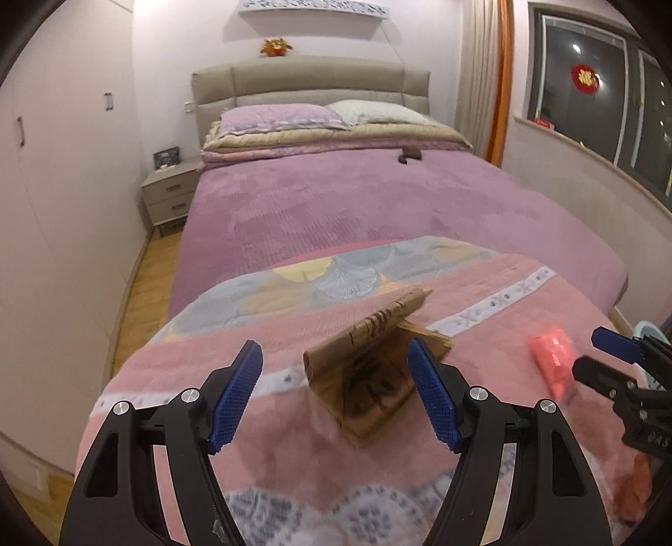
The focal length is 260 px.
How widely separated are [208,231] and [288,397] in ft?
2.127

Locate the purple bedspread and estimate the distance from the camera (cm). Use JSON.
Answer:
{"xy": [356, 202], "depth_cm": 77.7}

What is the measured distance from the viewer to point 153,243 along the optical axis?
5.013ft

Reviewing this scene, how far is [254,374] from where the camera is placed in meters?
0.103

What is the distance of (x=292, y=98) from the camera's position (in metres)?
1.445

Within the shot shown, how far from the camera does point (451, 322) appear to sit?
191 millimetres

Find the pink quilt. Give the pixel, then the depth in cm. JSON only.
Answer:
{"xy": [293, 462], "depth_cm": 12.0}

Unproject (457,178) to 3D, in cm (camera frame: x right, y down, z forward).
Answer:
(54.8, -45.3, 102.1)

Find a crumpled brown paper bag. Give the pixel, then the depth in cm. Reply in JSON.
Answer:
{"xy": [370, 373], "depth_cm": 14.2}

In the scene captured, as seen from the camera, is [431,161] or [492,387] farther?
[431,161]

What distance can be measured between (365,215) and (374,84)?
62.89 inches

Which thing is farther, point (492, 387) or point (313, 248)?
point (313, 248)

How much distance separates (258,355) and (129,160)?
1.950m

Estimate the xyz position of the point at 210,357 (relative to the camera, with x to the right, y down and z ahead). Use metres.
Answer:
(-0.093, 0.058, 0.168)

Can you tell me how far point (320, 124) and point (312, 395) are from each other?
4.589ft

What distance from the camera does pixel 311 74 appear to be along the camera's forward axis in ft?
4.594

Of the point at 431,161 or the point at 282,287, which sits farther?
the point at 431,161

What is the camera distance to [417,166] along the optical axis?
109.6cm

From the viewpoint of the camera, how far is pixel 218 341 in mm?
179

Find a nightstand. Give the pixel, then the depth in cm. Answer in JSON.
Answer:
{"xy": [168, 193], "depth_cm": 144.1}

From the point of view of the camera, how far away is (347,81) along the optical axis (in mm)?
1508
